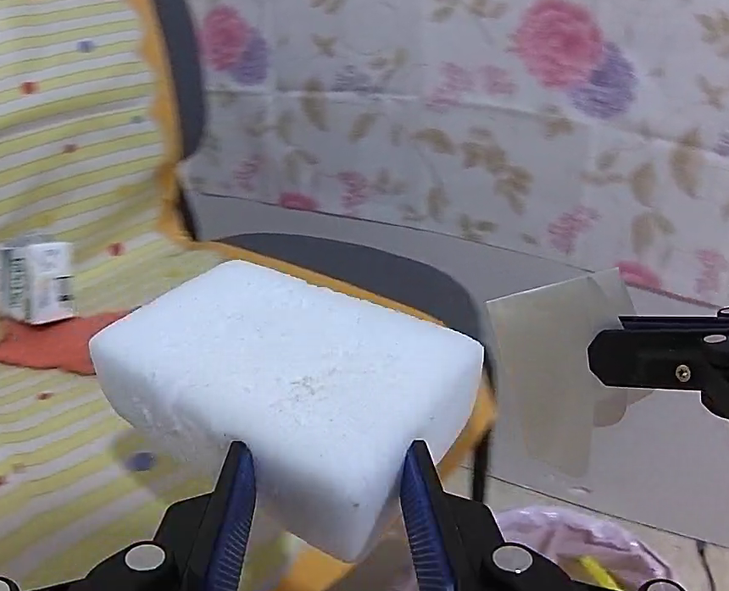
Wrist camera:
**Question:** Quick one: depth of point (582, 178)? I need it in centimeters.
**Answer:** Estimated at 58.0 cm.

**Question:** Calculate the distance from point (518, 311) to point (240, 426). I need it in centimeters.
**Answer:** ~11.6 cm

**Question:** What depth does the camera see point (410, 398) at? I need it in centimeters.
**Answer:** Looks like 12.1 cm.

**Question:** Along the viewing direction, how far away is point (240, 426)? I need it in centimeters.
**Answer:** Estimated at 11.3 cm.

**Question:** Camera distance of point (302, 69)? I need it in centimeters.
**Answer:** That's 69.3 cm.

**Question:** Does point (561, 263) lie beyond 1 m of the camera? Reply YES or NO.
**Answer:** NO.

